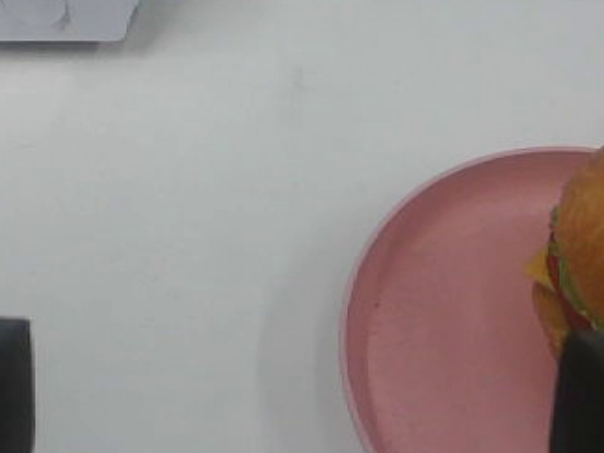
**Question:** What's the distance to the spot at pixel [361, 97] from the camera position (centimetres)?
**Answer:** Around 51.4 centimetres.

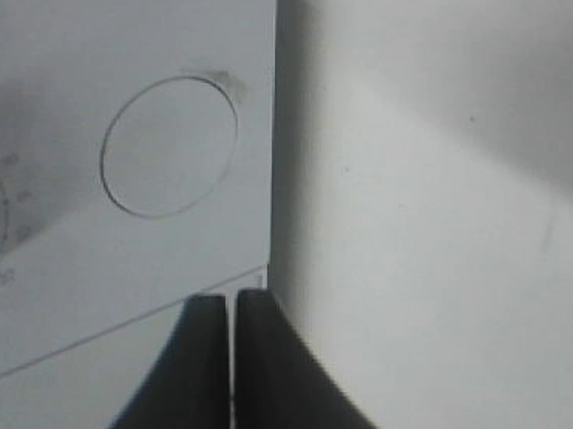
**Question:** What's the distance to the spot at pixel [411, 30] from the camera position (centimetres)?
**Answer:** Around 16.6 centimetres.

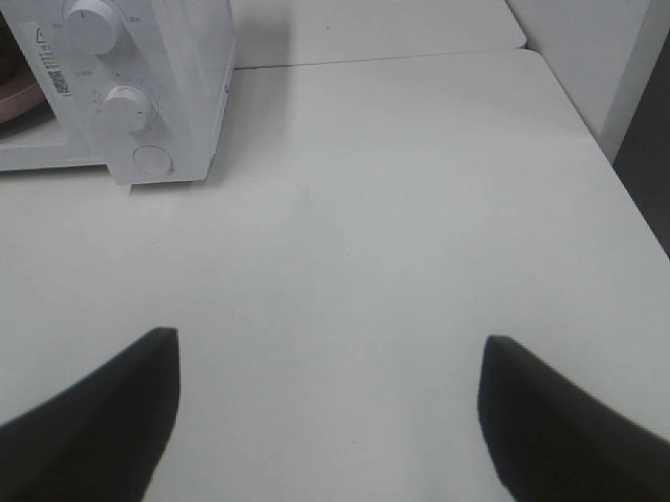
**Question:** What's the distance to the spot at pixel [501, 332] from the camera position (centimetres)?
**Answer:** Around 40.7 centimetres.

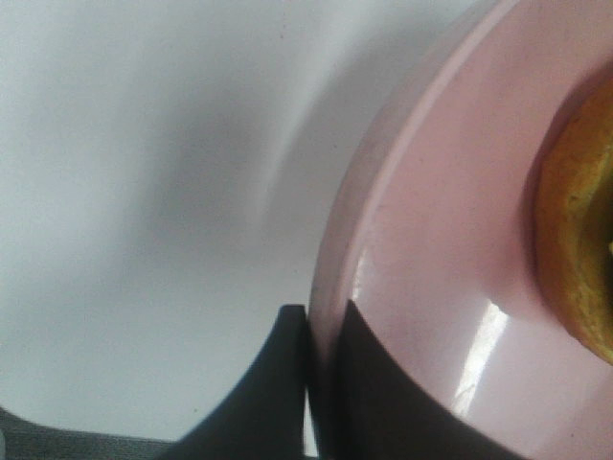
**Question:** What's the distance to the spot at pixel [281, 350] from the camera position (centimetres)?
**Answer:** Around 9.2 centimetres.

